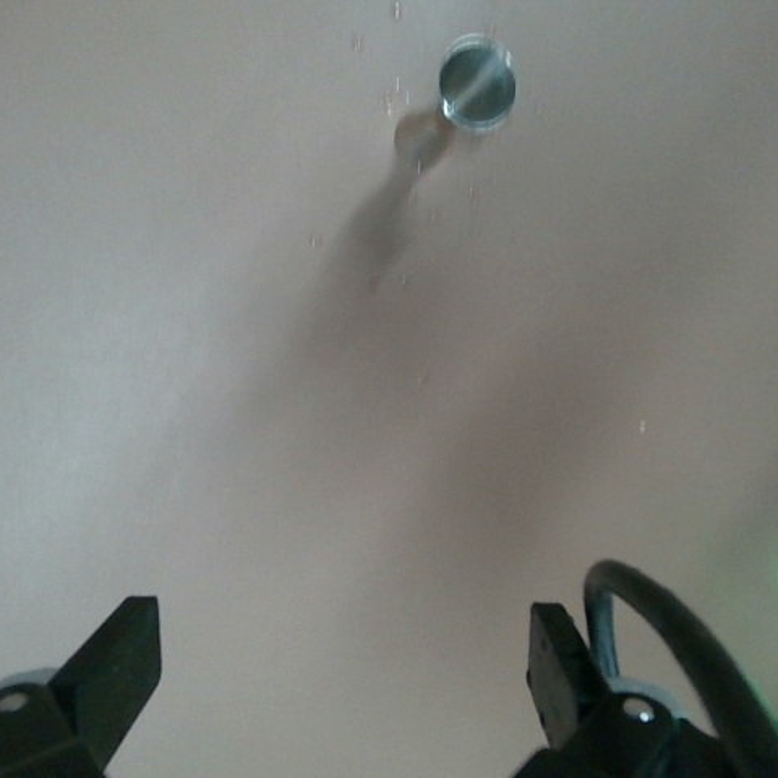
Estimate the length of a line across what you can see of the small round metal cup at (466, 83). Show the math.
Real span: about 4.6 cm
Endpoints: (438, 83), (516, 83)
Apparent span = 516 - 438 = 78 px
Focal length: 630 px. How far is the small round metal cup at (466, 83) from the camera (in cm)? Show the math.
Distance = focal length * real span / apparent span = 630 * 4.6 / 78 = 37.2 cm
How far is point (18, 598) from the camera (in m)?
0.450
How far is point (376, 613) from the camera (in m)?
0.511
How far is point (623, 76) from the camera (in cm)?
49.9
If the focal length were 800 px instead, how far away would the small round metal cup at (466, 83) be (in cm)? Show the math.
Distance = focal length * real span / apparent span = 800 * 4.6 / 78 = 47.2 cm
